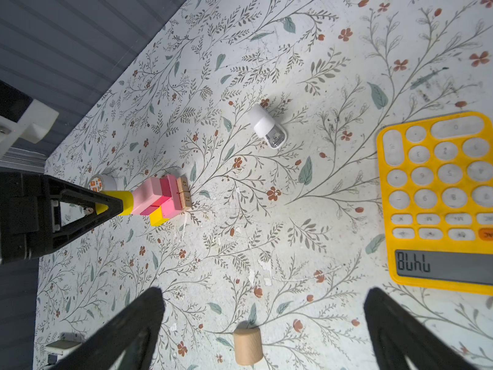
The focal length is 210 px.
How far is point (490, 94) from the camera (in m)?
0.184
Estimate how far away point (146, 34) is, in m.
0.514
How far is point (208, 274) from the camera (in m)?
0.300
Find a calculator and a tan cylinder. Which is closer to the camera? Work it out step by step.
Calculator: at (450, 226), depth ~ 17.1 cm
Tan cylinder: at (247, 337), depth ~ 24.1 cm
Comparison: 17.1 < 24.1
Closer: calculator
